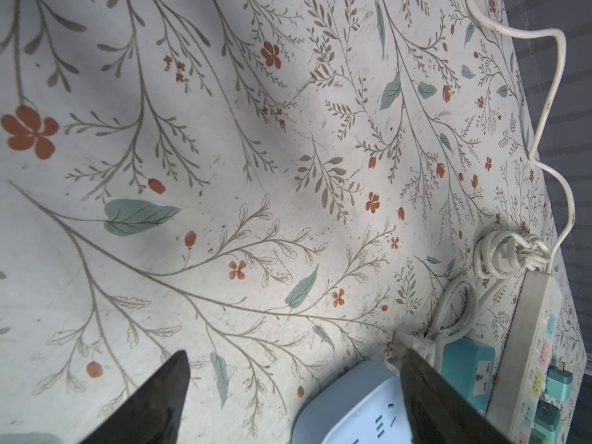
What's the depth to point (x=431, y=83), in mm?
247 millimetres.
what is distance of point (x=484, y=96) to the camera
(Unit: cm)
The camera is 30.3 centimetres from point (x=484, y=96).
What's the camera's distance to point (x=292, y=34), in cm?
It's roughly 16.5 centimetres from the lens.
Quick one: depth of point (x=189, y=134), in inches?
It's 5.4 inches away.
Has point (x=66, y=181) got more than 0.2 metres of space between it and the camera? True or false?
false
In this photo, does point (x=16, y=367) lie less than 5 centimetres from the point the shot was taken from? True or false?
false
